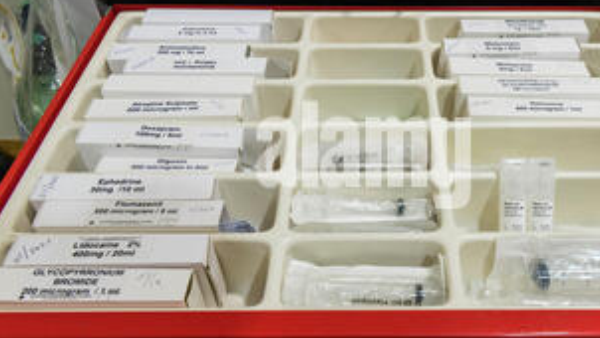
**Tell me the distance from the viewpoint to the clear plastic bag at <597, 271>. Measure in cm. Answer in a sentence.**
The camera is separated from the clear plastic bag at <597, 271> by 48.3 cm.

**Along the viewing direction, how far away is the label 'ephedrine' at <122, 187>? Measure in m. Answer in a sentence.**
From where the picture was taken, the label 'ephedrine' at <122, 187> is about 0.495 m away.

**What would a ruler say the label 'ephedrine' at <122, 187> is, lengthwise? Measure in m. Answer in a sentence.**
Measured end to end, the label 'ephedrine' at <122, 187> is approximately 0.129 m.

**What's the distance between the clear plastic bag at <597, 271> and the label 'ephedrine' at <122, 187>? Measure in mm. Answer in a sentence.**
The label 'ephedrine' at <122, 187> lies at a distance from the clear plastic bag at <597, 271> of about 341 mm.

